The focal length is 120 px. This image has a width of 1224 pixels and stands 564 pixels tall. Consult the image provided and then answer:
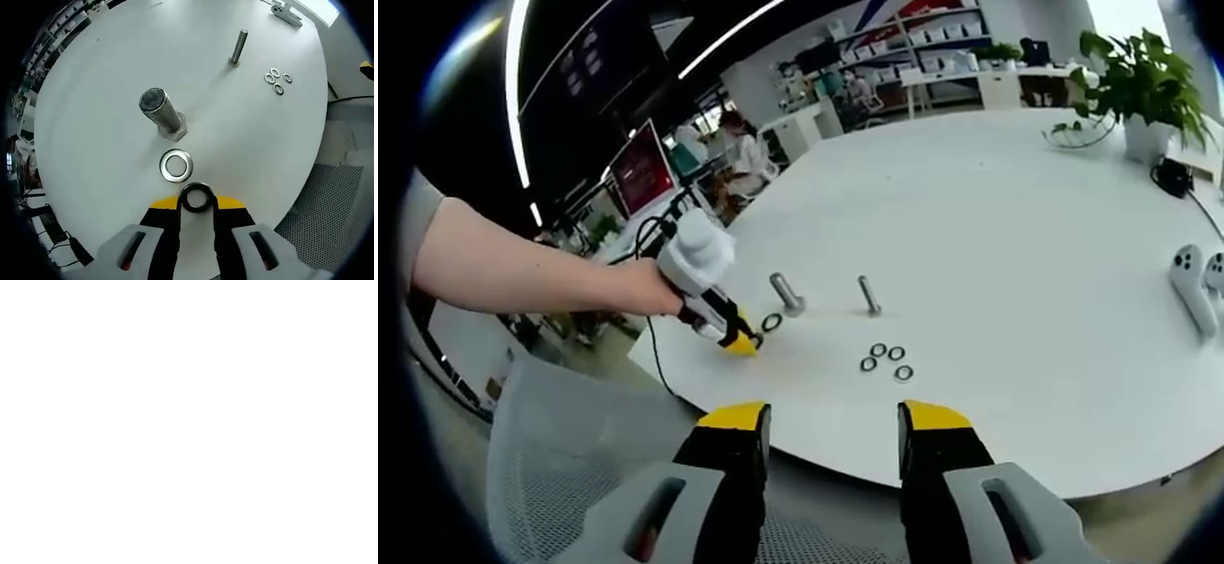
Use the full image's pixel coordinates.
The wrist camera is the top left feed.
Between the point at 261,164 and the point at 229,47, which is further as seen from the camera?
the point at 229,47

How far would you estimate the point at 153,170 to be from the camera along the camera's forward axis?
0.132 m

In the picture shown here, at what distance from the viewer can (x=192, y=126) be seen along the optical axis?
0.450ft

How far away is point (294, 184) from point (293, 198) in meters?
0.022

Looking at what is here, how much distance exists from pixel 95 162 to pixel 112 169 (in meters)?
0.038

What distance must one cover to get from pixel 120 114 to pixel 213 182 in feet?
0.478

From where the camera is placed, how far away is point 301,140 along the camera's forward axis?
131 mm

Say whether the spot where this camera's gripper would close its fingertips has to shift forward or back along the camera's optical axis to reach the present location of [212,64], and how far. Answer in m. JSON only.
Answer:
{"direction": "forward", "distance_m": 0.024}

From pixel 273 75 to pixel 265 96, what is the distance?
1.96 inches

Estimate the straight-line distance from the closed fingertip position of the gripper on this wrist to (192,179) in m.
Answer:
0.012

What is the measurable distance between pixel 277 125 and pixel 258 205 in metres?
0.104

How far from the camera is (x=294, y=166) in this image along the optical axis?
128 millimetres

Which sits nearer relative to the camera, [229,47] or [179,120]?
[179,120]

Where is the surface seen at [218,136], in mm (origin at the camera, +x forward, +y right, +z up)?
(135, 26, 6)

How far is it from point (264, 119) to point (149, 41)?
235 mm

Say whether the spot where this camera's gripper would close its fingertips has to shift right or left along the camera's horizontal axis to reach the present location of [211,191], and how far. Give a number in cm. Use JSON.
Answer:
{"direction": "right", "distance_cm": 2.0}

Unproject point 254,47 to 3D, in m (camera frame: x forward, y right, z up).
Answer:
(0.154, 0.108, 0.172)

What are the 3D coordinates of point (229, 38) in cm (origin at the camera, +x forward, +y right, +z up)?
(15.7, 6.1, 18.6)

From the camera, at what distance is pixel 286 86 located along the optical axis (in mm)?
143

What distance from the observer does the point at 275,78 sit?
5.69 inches

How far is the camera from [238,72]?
0.478ft

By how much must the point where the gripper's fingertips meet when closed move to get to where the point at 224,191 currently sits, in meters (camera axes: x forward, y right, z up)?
(0.003, 0.035, -0.004)

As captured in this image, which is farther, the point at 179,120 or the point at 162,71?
the point at 162,71

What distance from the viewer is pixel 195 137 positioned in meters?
0.136

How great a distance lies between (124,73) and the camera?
5.96 inches
